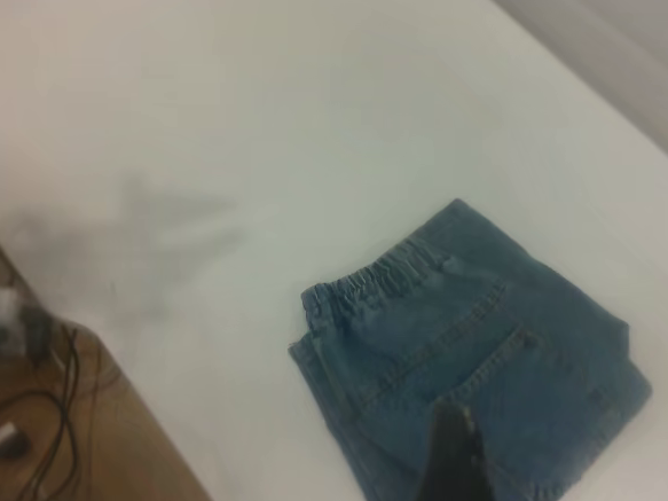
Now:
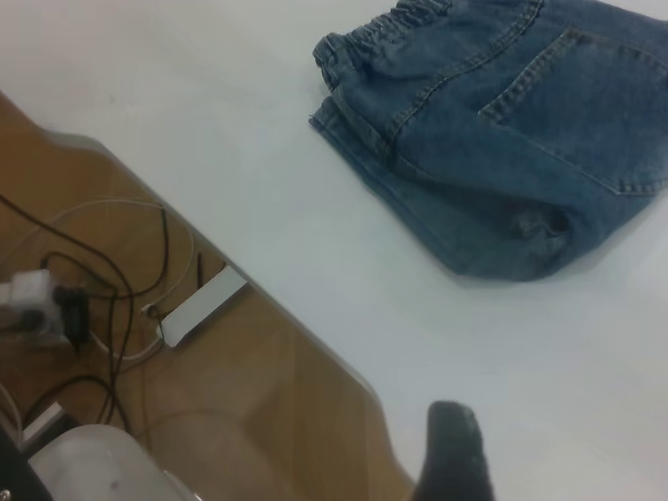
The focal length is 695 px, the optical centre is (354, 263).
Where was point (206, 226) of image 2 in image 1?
[186, 447]
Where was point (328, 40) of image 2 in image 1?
[315, 291]
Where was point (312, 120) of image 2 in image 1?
[290, 350]
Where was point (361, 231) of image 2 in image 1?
[319, 475]
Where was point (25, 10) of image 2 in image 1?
[45, 176]
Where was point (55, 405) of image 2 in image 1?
[9, 424]
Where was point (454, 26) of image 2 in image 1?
[425, 301]
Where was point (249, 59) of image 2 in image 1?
[245, 271]
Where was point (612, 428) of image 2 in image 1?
out of view
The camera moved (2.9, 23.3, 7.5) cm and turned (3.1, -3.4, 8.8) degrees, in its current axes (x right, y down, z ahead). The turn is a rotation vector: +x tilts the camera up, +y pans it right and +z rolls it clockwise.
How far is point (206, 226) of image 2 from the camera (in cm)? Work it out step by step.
Same point in image 1: (186, 447)
Lens distortion: small
Corrected for the turn = (186, 447) rotated by (-3.1, 3.4, -8.8) degrees = (260, 506)
Disparity in y = 506 − 226 = 280 px
Pixels from centre = 506 − 263 = 243 px
Depth = (focal length × move down − pixels from centre × move ahead) ÷ disparity = (695 × 23.3 − 243 × 7.5) ÷ 280 = (16193.5 − 1822.5) ÷ 280 = 14371 ÷ 280 = 51.3 cm
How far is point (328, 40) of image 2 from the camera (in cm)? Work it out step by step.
Same point in image 1: (315, 291)
Lens distortion: small
Corrected for the turn = (315, 291) rotated by (-3.1, 3.4, -8.8) degrees = (364, 331)
Disparity in y = 331 − 40 = 291 px
Pixels from centre = 331 − 263 = 68 px
Depth = (focal length × move down − pixels from centre × move ahead) ÷ disparity = (695 × 23.3 − 68 × 7.5) ÷ 291 = (16193.5 − 510) ÷ 291 = 15683.5 ÷ 291 = 53.9 cm
